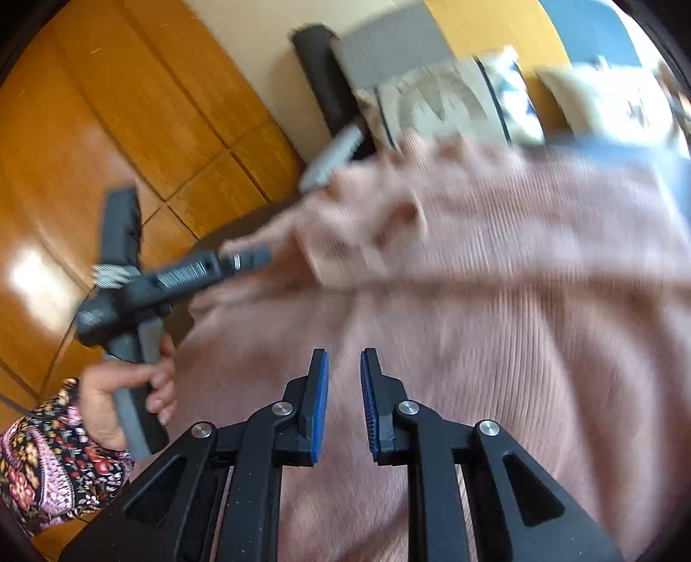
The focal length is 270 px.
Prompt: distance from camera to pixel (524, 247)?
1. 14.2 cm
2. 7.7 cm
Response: 1

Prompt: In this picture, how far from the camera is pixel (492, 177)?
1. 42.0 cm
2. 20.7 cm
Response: 2

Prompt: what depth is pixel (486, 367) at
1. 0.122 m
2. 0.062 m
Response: 1

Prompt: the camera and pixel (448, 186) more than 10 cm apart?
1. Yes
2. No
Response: 1

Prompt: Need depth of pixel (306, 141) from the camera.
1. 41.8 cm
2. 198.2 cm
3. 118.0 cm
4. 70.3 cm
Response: 3

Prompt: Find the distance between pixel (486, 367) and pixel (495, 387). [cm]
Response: 1.3 cm

